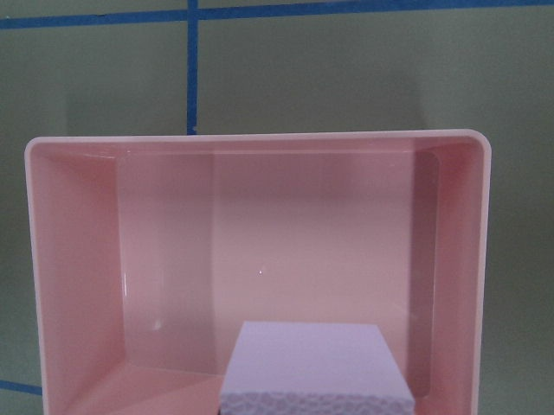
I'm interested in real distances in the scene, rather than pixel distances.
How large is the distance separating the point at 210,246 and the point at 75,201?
0.126 metres

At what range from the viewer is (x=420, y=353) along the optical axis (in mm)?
356

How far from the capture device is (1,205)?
0.435 meters

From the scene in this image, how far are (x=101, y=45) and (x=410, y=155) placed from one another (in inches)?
12.23

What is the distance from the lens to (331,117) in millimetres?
352

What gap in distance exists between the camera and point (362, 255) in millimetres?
357

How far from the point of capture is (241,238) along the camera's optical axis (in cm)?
37.9

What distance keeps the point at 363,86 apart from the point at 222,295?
23.3 cm

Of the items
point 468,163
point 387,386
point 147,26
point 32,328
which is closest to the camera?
point 387,386

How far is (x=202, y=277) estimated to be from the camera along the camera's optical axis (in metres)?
0.391

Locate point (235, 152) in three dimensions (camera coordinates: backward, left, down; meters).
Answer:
(-0.370, 0.039, -0.050)

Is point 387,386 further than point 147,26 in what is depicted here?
No

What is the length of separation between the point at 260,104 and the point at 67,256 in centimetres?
21.5

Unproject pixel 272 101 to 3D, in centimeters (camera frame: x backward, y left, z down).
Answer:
(-36.1, 0.4, -9.5)

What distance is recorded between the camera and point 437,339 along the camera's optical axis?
342 mm

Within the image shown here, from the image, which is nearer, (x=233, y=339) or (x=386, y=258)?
(x=386, y=258)

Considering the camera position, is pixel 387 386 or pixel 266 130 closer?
pixel 387 386

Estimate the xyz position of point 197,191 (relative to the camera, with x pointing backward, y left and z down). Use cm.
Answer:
(-38.2, 7.6, -1.4)

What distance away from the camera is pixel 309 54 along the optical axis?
350mm

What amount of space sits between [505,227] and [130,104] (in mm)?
358

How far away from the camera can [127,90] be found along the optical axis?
0.389 m

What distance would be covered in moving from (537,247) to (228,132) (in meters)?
0.283

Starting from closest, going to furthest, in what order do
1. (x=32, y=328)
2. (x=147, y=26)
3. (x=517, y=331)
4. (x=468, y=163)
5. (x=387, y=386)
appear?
(x=387, y=386) < (x=468, y=163) < (x=517, y=331) < (x=147, y=26) < (x=32, y=328)
